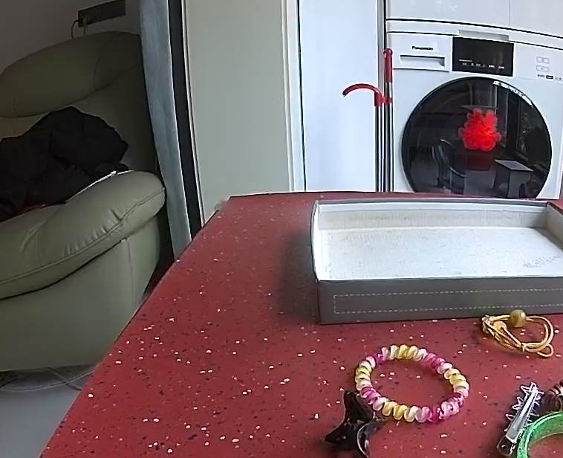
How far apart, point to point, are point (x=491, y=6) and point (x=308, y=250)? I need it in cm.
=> about 117.7 cm
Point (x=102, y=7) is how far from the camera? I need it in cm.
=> about 186.7 cm
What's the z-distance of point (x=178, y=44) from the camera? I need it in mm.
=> about 1156 mm
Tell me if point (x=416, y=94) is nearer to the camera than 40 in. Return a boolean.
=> false
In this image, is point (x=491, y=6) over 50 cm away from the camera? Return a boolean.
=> true
